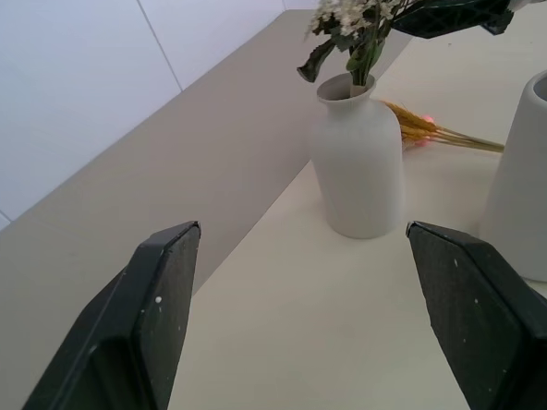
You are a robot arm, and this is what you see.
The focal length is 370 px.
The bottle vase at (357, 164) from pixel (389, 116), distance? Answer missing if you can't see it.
0.046 m

